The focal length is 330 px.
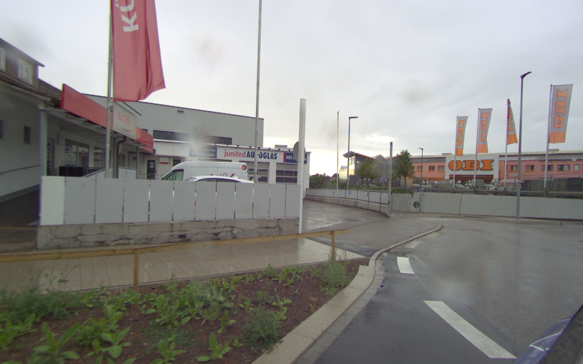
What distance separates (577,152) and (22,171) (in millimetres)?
96637

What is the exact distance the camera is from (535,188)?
2838 cm

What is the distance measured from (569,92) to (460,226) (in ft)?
65.7

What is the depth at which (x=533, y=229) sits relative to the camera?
1449cm

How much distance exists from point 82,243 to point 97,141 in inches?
645

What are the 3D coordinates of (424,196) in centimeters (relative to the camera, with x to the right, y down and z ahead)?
(1720, 184, 4308)

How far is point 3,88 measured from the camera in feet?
25.9

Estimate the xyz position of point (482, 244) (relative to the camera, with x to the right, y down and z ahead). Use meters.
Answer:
(5.46, 1.72, 9.62)

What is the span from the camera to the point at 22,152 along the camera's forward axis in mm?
11209

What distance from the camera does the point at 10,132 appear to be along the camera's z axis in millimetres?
10588

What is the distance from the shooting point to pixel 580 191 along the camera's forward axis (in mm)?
24370

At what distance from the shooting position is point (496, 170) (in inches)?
2659

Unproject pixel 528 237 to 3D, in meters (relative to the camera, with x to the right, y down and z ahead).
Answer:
(8.13, 1.83, 11.59)

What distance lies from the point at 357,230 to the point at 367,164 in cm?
5993

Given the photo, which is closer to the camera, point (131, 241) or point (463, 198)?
point (131, 241)

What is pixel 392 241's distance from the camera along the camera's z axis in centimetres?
944

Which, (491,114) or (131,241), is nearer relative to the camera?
(131,241)

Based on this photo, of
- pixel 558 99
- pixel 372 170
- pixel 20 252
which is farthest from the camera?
pixel 372 170

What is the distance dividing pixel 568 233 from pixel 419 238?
7002mm

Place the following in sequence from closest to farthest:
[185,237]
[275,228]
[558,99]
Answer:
[185,237], [275,228], [558,99]

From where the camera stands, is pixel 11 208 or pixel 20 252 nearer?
pixel 20 252

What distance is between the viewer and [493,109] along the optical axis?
112 ft

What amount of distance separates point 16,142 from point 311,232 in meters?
10.5
